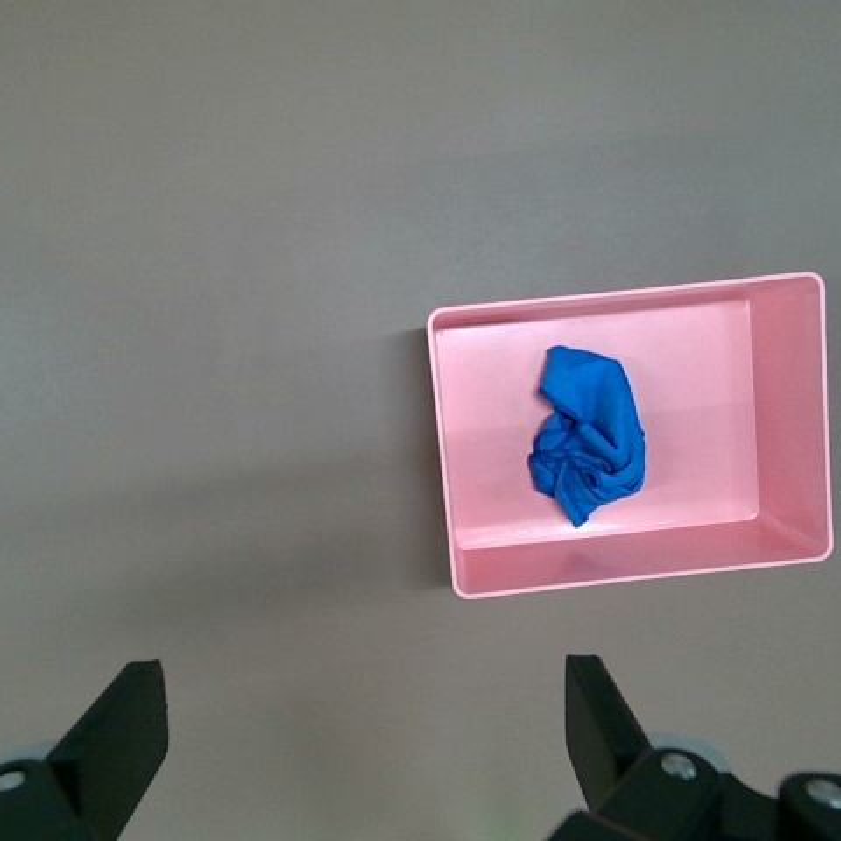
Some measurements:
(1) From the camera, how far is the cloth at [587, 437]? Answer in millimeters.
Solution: 603 millimeters
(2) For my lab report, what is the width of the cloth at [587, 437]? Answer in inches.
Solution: 3.8 inches
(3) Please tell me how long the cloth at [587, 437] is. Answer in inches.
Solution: 6.2 inches
